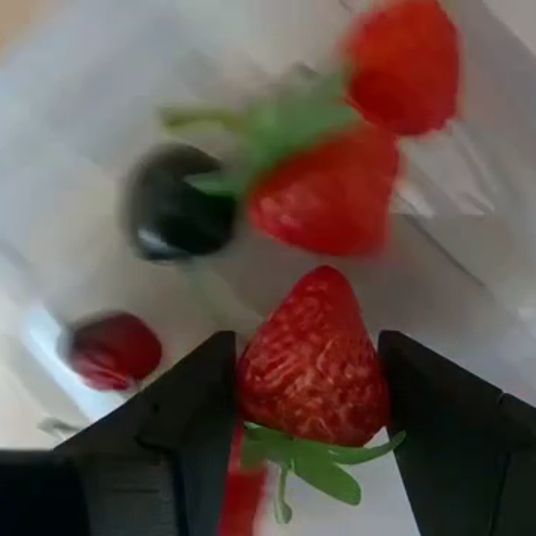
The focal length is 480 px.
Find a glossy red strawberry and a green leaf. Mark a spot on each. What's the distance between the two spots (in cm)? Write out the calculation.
Glossy red strawberry: at (402, 46), depth ≈ 9.7 cm
Green leaf: at (316, 468), depth ≈ 9.6 cm
Gap in the image plane ≈ 8.6 cm
Depth gap = 9.7 - 9.6 = 0.1 cm
Distance = sqrt(gap in the image plane^2 + depth gap^2) = sqrt(8.6^2 + 0.1^2) = 8.6 cm
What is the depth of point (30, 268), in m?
0.132
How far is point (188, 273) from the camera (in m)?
0.128
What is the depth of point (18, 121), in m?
0.122
